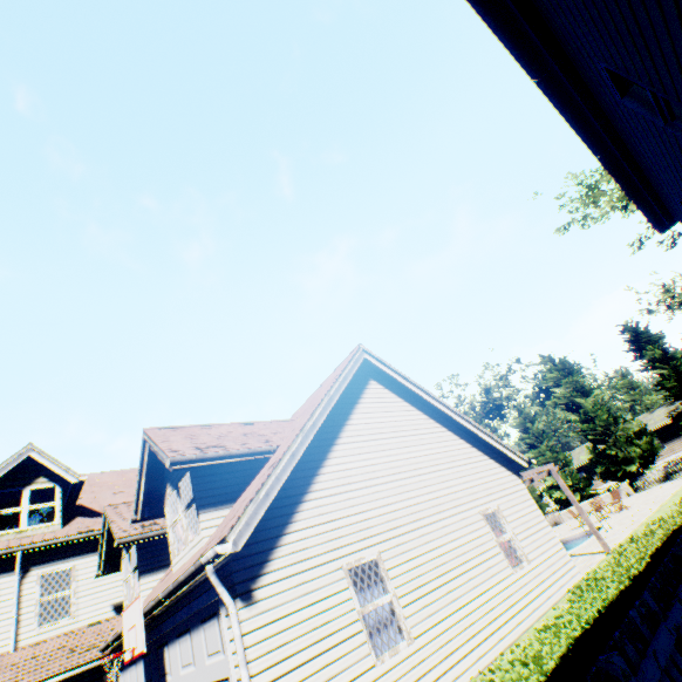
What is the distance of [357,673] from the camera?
6031 millimetres

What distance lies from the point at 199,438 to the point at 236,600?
3933 millimetres

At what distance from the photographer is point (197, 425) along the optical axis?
389 inches

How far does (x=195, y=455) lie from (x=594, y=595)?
9.38m

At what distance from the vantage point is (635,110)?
5121 mm

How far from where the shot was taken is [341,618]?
21.1 feet

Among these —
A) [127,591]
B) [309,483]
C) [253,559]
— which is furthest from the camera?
[127,591]

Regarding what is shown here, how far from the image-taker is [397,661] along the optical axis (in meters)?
6.51

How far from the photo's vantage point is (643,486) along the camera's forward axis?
3390cm

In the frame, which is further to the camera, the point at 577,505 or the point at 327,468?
the point at 577,505

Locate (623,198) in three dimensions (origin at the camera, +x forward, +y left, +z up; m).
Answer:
(26.32, -19.22, 9.68)

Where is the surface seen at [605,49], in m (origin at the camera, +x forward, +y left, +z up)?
(4.20, -2.86, 3.16)

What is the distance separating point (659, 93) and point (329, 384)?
7.88 m

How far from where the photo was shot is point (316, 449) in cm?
852

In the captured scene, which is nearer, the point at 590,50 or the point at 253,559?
the point at 590,50

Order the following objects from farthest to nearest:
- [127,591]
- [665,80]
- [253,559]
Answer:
[127,591]
[253,559]
[665,80]

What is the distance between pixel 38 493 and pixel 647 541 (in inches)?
861

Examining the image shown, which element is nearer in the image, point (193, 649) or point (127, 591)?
point (193, 649)

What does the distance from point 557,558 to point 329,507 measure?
778 cm

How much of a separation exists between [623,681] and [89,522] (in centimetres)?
1650

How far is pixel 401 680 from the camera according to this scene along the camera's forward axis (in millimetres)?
6345

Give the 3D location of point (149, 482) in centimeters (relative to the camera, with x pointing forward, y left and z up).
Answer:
(923, 483, -356)

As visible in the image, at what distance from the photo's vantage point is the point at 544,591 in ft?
32.1
